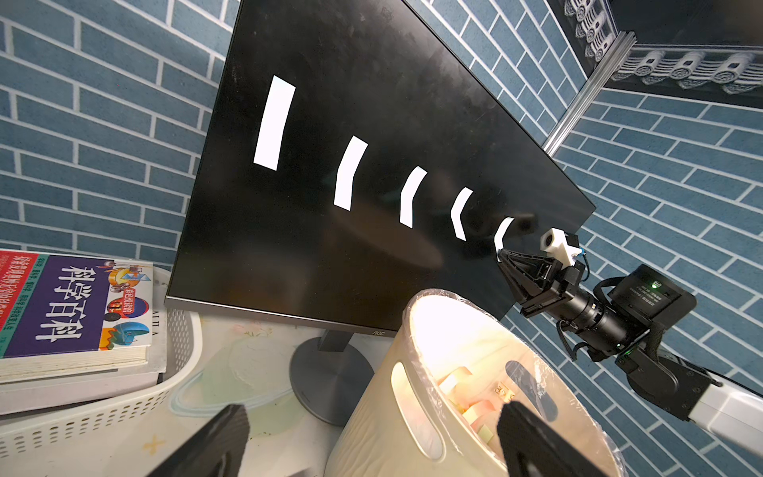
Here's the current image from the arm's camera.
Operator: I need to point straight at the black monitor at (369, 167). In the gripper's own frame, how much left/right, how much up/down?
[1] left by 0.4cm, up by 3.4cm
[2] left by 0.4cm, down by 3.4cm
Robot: 1
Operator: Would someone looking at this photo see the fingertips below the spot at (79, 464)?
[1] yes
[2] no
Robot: 2
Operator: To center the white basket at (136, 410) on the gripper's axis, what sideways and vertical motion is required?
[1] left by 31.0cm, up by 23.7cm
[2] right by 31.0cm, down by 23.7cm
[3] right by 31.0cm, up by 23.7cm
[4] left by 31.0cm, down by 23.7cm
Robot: 4
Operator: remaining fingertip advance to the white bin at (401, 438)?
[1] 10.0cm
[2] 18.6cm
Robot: 1
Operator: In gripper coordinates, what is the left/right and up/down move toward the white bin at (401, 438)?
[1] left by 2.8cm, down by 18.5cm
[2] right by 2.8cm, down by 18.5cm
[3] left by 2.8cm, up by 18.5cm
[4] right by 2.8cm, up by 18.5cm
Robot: 2
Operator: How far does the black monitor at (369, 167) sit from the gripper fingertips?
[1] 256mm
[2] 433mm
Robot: 1
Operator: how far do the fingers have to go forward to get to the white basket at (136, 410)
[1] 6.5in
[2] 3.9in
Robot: 1
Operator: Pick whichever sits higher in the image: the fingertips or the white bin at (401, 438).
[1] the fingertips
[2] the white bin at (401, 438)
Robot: 1
